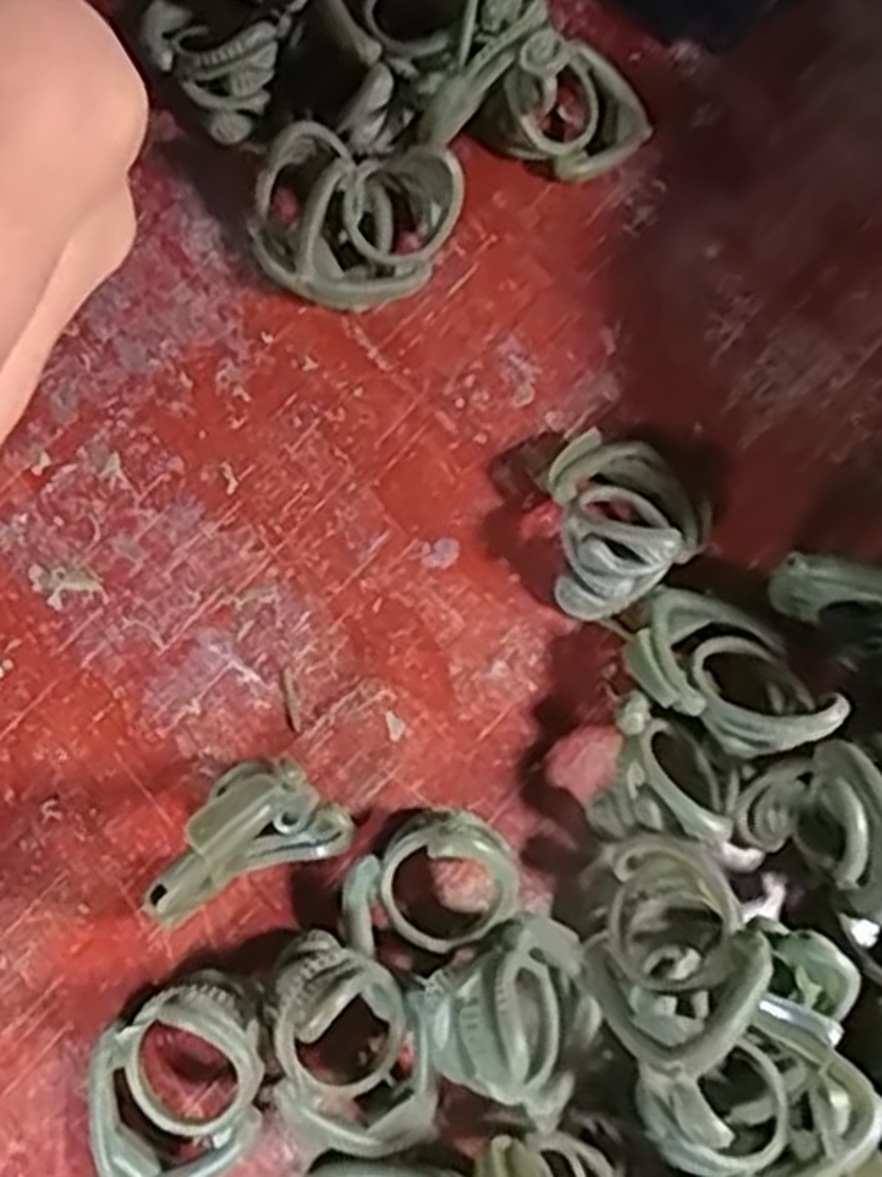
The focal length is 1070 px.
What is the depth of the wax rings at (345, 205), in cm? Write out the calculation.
Edge pixels: (248, 214), (460, 214)
Actual size ≈ 4.5 cm
Apparent size = 460 − 248 = 212 px
Distance = focal length × actual size / apparent size = 1070 × 4.5 / 212 = 22.7 cm
